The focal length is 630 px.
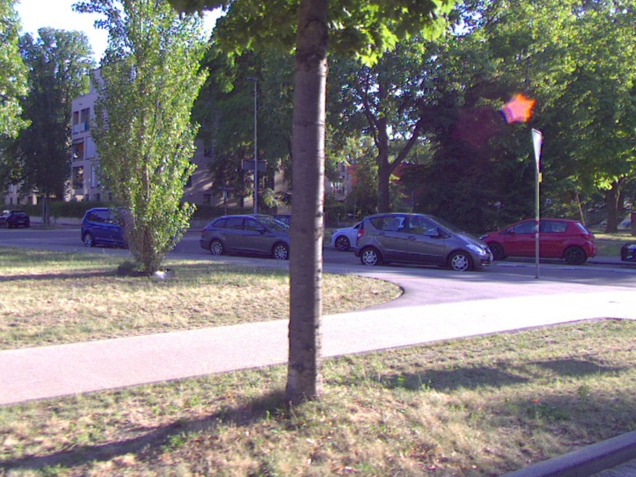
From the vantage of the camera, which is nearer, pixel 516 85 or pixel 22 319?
pixel 22 319

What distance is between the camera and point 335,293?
10698 millimetres

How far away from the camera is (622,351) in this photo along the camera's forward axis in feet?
26.0

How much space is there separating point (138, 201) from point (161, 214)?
57cm

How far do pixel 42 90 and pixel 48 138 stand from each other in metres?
3.70

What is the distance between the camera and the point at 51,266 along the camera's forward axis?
12.6m

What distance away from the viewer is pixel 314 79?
4.34 m

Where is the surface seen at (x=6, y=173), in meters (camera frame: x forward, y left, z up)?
(66.51, 35.19, 7.04)

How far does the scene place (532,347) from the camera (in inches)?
306

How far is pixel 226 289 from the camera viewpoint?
10276 millimetres

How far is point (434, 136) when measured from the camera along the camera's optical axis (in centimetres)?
3124

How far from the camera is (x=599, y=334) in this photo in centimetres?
889

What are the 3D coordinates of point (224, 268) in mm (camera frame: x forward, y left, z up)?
(13262, 2003, -614)

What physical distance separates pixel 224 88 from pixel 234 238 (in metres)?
18.6

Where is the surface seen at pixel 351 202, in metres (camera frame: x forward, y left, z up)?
(60.46, -3.02, 3.30)

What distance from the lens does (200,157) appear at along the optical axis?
58.8 m

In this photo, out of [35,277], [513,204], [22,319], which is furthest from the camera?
[513,204]

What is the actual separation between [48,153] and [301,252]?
4922 cm

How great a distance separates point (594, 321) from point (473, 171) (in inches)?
845

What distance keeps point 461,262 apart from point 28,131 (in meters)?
40.4

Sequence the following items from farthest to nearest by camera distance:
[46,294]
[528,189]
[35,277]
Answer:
1. [528,189]
2. [35,277]
3. [46,294]

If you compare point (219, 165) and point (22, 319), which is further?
point (219, 165)

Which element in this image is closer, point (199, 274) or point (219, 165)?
point (199, 274)
